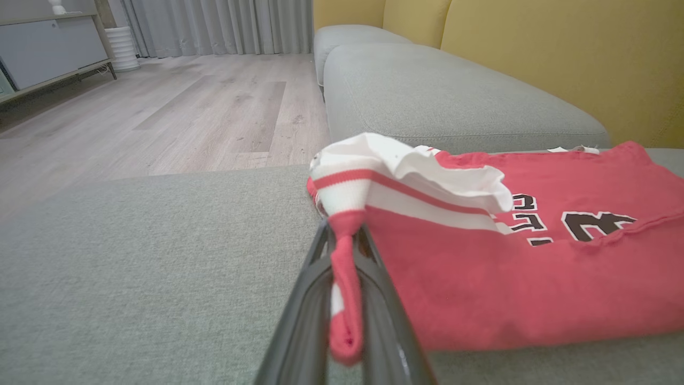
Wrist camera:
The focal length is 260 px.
Looking through the camera, the wooden floor located at (160, 118) is about 1421 millimetres away.
The camera's distance to the yellow backrest located at (534, 64) comes out to 763 millimetres.
The z-distance from the camera to the spot at pixel (557, 67) is 687 millimetres.
The vector from the yellow backrest located at (534, 64) to the spot at pixel (191, 352) has a length of 1039 millimetres.
